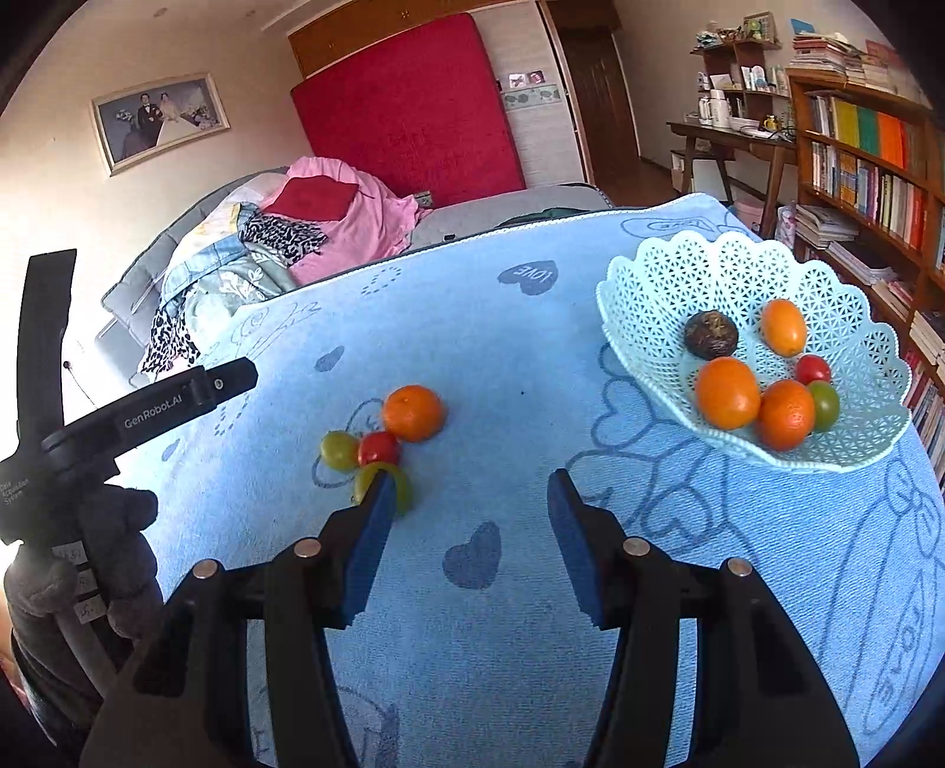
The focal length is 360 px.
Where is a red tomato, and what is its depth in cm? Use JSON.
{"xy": [378, 446], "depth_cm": 21.7}
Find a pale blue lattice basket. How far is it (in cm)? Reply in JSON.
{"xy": [648, 297], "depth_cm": 22.5}
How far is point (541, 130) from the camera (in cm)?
254.1
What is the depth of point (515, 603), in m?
0.15
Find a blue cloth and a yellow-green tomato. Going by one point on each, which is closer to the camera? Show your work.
Blue cloth: pixel (473, 660), depth: about 13.1 cm
Yellow-green tomato: pixel (339, 446), depth: about 22.5 cm
Comparison: 13.1 < 22.5
Answer: blue cloth
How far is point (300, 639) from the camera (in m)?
0.05
